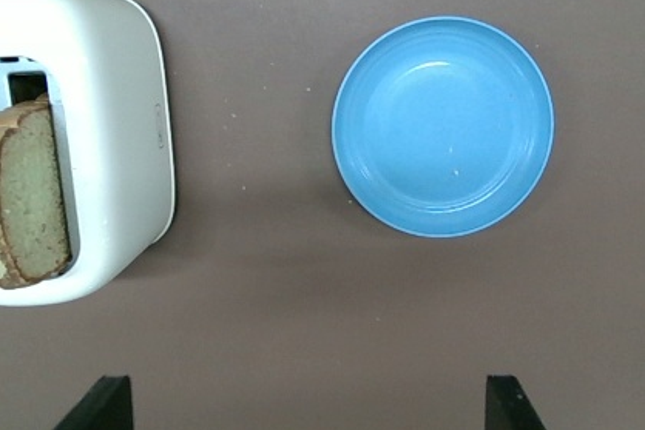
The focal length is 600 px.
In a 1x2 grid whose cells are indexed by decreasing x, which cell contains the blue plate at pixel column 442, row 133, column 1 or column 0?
column 0
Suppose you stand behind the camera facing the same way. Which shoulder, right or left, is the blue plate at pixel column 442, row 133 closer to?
right
